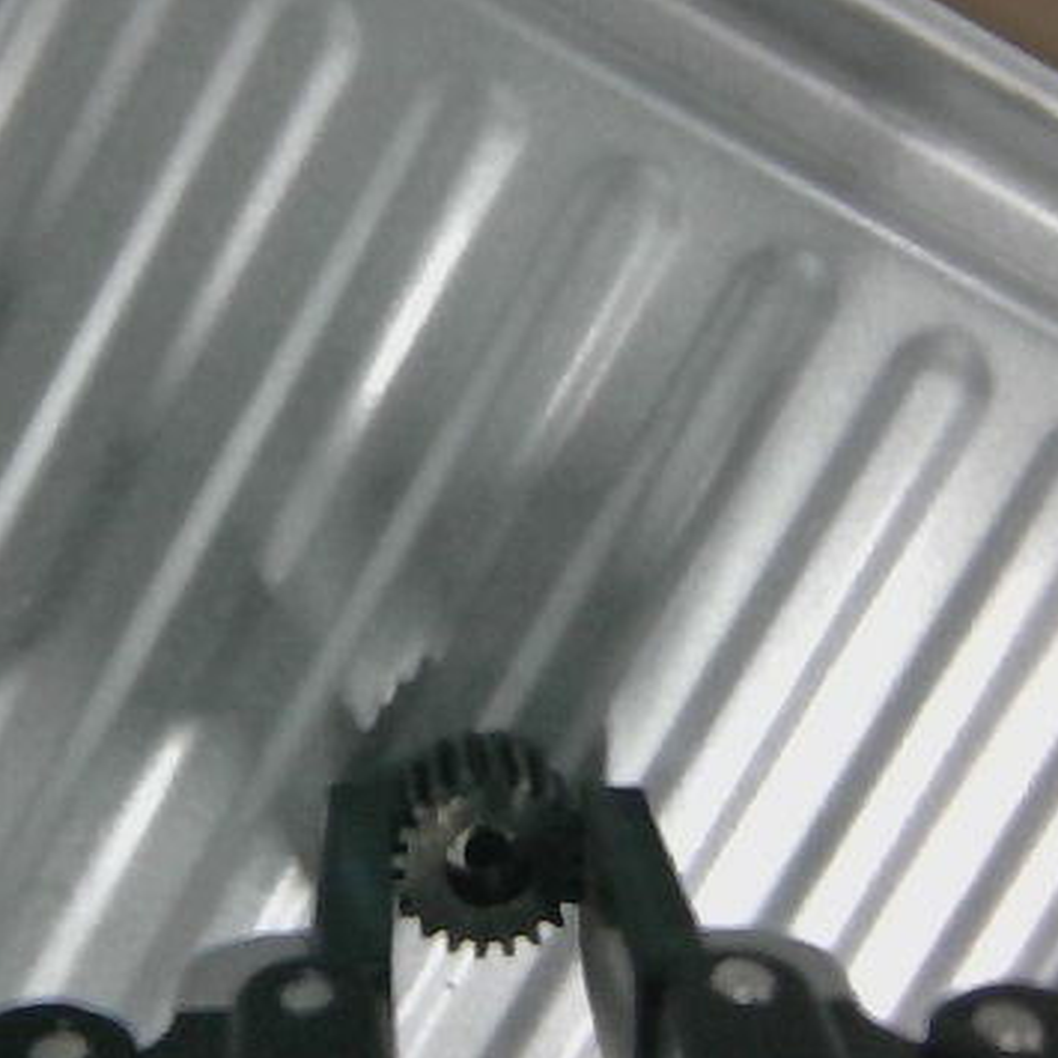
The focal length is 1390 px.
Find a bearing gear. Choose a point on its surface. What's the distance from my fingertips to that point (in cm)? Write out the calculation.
Where the fingertips would meet: at (483, 874), depth ≈ 16.0 cm
Bearing gear: at (490, 824), depth ≈ 14.5 cm
Ahead = object depth - fingertip depth = 14.5 - 16.0 = -1.5 cm
Right of the fingertips ≈ 0.0 cm
Down from the fingertips ≈ -1.1 cm
Distance = sqrt(ahead^2 + right^2 + down^2) = sqrt((-1.5)^2 + 0.0^2 + (-1.1)^2) = 1.9 cm
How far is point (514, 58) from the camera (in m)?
0.150
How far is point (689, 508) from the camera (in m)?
0.155
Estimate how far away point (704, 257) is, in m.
0.153
